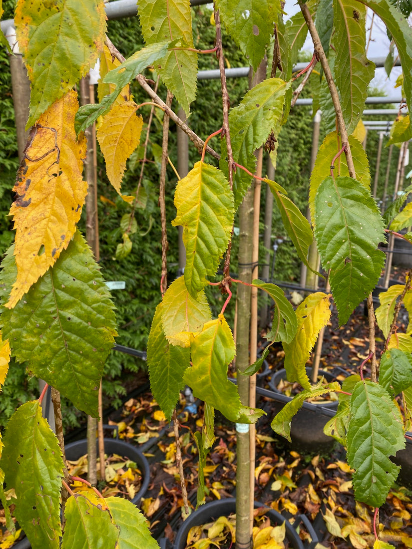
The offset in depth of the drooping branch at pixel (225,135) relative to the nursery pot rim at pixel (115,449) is -102.2 centimetres.
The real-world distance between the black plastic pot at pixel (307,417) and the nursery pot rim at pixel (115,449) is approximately 59.2 centimetres.
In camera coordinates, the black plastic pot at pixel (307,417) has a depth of 158.5 centimetres.
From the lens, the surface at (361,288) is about 45.1 centimetres away.
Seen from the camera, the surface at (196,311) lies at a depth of 49.4 centimetres.
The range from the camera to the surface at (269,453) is 157.8 centimetres.
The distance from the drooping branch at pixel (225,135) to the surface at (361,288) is 17.9 centimetres.
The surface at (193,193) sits 42.4 centimetres from the camera.
